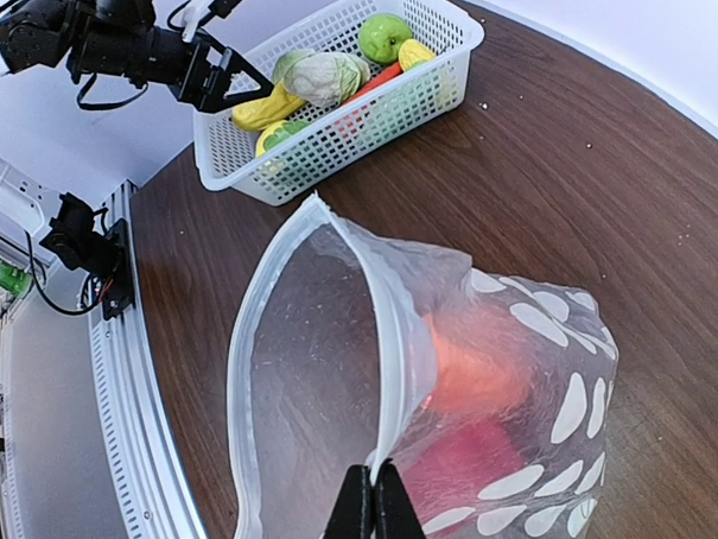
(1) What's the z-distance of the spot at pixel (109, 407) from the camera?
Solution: ~18.1 inches
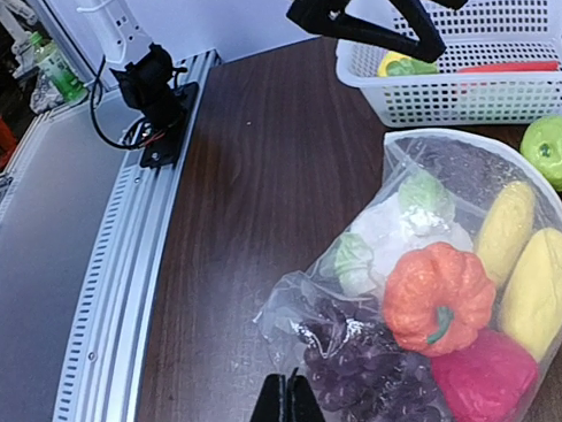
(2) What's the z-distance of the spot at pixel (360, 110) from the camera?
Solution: ~20.0 inches
